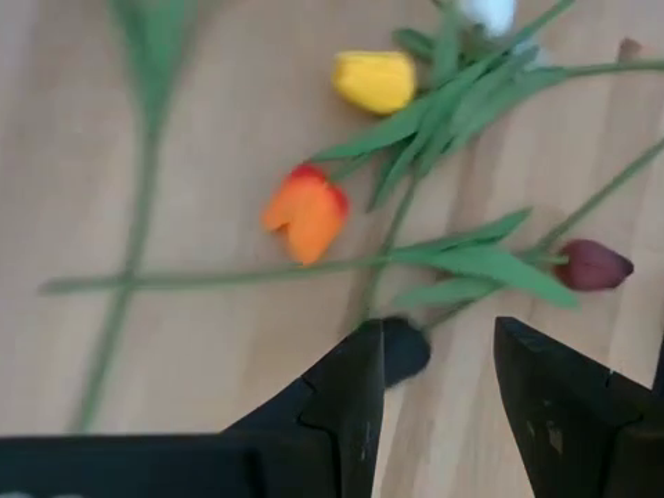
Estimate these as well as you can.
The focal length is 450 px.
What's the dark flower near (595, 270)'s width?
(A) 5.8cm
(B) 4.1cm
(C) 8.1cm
(B) 4.1cm
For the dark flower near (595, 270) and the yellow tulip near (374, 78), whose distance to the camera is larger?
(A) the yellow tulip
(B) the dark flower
(B) the dark flower
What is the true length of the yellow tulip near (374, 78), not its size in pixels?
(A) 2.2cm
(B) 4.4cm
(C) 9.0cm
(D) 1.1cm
(B) 4.4cm
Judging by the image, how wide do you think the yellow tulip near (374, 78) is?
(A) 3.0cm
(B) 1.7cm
(A) 3.0cm
